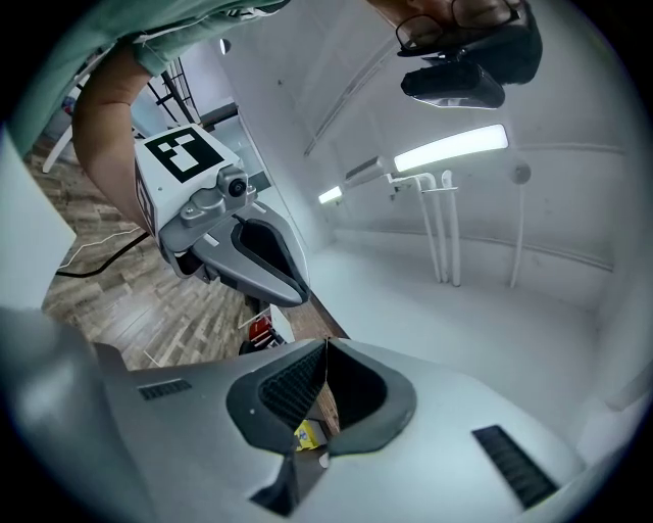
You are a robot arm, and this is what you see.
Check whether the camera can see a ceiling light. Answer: Yes.
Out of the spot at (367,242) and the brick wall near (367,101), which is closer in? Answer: Not in frame.
